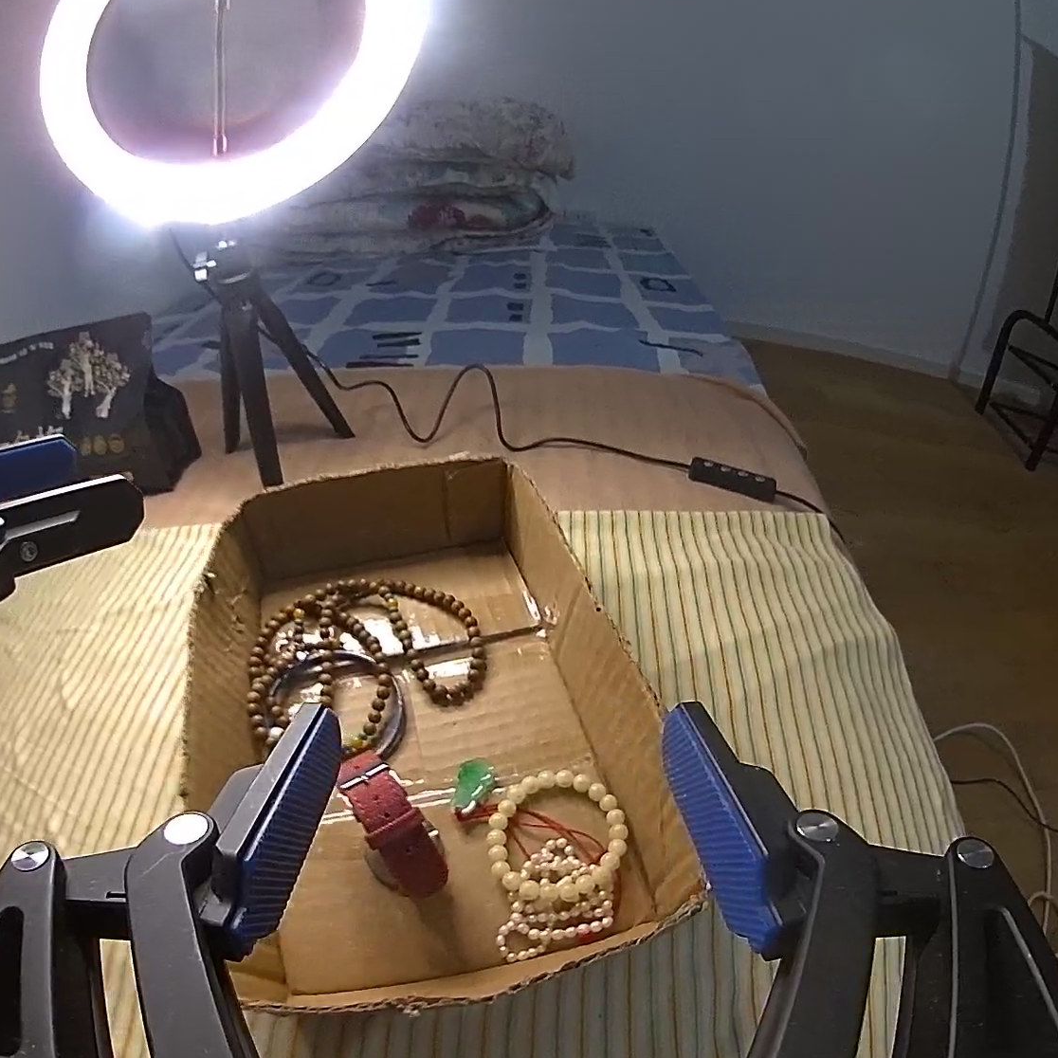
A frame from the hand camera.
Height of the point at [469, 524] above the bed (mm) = 24
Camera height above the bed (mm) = 243
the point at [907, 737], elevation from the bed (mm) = 0
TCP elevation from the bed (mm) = 130
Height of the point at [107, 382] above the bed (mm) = 97
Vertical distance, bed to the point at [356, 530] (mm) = 32
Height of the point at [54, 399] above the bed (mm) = 92
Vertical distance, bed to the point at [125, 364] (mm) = 109
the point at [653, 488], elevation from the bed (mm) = 0
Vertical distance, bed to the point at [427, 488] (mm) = 51
